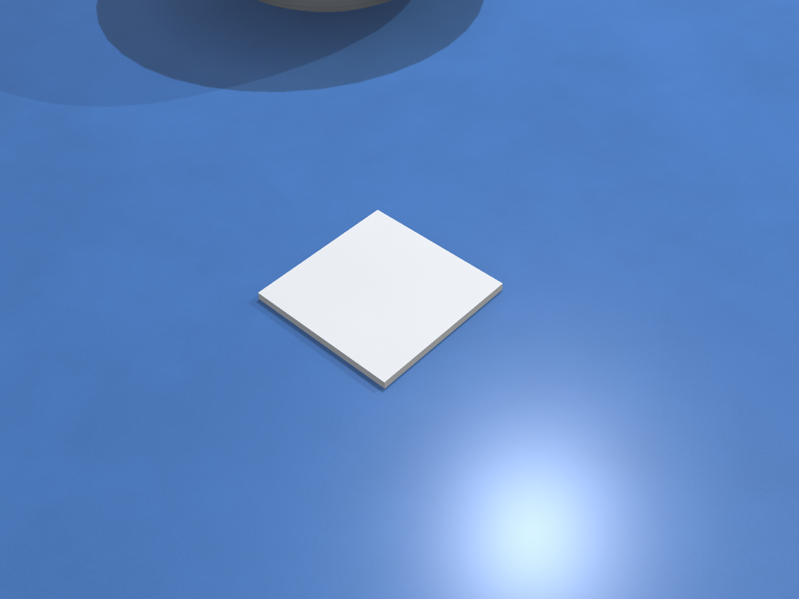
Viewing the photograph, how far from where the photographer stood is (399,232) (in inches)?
13.63

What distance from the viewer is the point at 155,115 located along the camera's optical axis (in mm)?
408

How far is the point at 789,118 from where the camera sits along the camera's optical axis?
40.0 centimetres

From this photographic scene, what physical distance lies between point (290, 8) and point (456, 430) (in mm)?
259

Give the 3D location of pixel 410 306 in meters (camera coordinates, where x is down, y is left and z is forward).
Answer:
(0.002, -0.004, 0.319)

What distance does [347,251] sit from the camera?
0.339 meters

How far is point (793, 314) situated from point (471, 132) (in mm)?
150

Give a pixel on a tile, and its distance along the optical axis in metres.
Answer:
(381, 295), 0.323 metres

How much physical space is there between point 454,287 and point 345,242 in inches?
1.80

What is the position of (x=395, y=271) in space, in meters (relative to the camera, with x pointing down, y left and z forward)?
(-0.010, 0.001, 0.331)

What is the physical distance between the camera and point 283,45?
44.8 cm

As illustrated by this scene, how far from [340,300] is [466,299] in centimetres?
4.4

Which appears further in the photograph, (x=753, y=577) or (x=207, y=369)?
(x=207, y=369)

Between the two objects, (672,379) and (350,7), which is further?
(350,7)

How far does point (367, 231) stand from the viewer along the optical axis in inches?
13.65

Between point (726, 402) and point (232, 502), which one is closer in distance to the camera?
point (232, 502)

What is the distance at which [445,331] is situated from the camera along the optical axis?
31.1 cm

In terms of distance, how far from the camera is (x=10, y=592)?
25.0cm
